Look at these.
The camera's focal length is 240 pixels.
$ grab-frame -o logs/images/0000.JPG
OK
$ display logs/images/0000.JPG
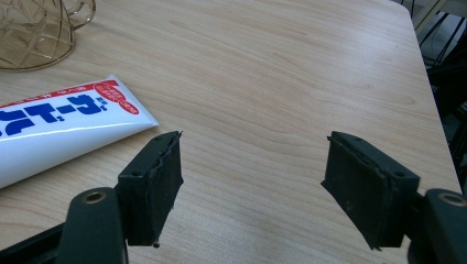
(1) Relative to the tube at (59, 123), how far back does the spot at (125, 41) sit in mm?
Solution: 91
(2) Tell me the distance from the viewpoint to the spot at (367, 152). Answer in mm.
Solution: 78
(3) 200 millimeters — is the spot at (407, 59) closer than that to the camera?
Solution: No.
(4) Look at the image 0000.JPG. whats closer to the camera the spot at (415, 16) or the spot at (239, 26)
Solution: spot at (239, 26)
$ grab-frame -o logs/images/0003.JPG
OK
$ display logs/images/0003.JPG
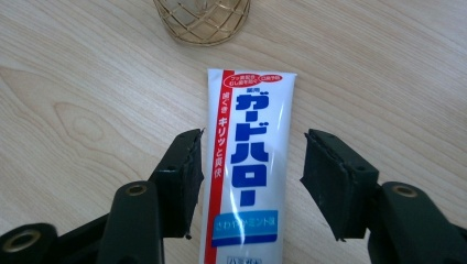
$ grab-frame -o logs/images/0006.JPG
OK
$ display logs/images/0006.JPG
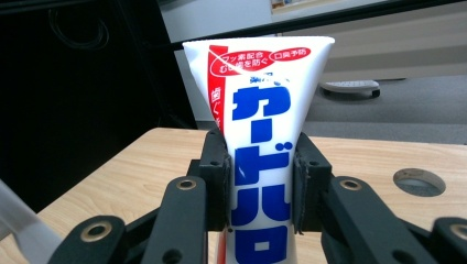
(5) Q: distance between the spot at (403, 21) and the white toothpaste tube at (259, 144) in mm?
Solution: 1243
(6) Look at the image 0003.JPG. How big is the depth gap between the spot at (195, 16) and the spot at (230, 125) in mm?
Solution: 22
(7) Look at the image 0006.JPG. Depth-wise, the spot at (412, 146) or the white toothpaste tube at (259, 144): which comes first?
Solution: white toothpaste tube at (259, 144)
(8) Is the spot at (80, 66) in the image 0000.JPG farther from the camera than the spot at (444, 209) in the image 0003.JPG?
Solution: Yes.
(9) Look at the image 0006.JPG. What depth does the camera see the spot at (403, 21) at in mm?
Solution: 994
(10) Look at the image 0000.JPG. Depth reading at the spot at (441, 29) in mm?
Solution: 1405
